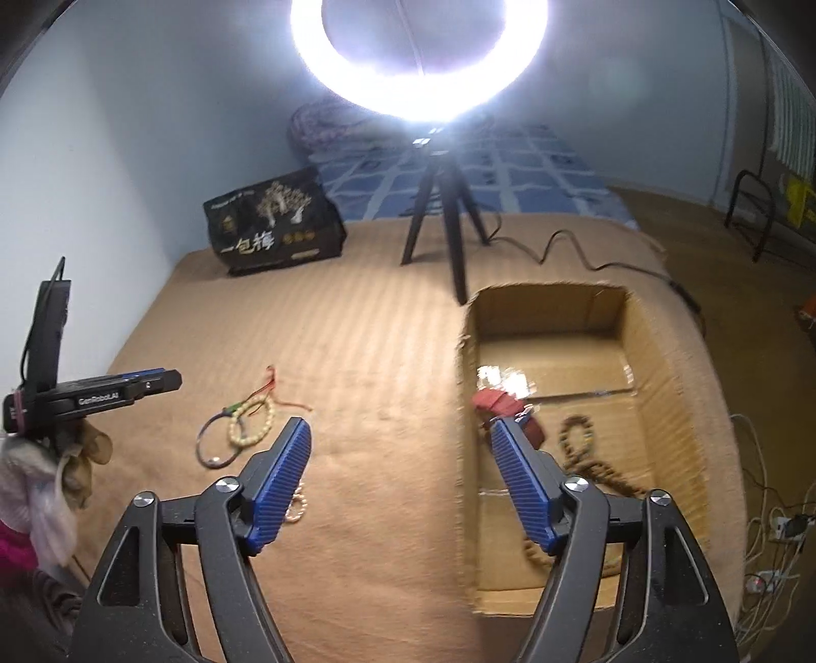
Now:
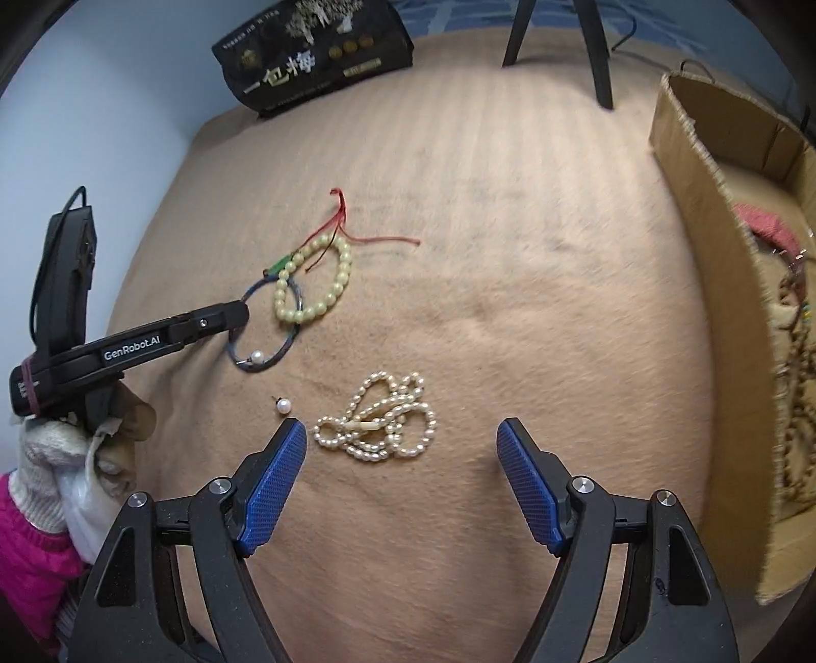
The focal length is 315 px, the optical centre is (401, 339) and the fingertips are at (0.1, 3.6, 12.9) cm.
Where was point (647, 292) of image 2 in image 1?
[432, 443]
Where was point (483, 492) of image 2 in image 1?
[328, 542]
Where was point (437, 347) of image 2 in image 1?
[311, 468]
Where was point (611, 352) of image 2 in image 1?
[401, 476]
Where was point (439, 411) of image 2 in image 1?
[309, 499]
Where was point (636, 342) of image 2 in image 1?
[418, 471]
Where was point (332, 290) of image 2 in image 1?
[262, 430]
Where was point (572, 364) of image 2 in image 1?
[378, 481]
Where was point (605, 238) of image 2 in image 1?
[413, 412]
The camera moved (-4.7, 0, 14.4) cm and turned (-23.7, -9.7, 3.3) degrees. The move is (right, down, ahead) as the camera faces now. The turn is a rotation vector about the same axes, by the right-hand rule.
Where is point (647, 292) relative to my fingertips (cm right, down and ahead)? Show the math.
In image 1: (432, 443)
Lens distortion: too large to triangulate
Estimated depth ≈ 11.8 cm
Right of the camera ≈ 12.1 cm
Down from the camera ≈ -2.3 cm
From the fingertips = (right, down, depth) − fingertips = (12.1, -2.3, 11.8) − (0.1, 3.6, 12.9) = (12.0, -5.9, -1.1) cm
Between the fingers? no
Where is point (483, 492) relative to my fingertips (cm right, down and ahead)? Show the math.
In image 1: (328, 542)
Lens distortion: too large to triangulate
Estimated depth ≈ 12.2 cm
Right of the camera ≈ 3.6 cm
Down from the camera ≈ 6.7 cm
From the fingertips = (right, down, depth) − fingertips = (3.6, 6.7, 12.2) − (0.1, 3.6, 12.9) = (3.5, 3.1, -0.7) cm
Between the fingers? no
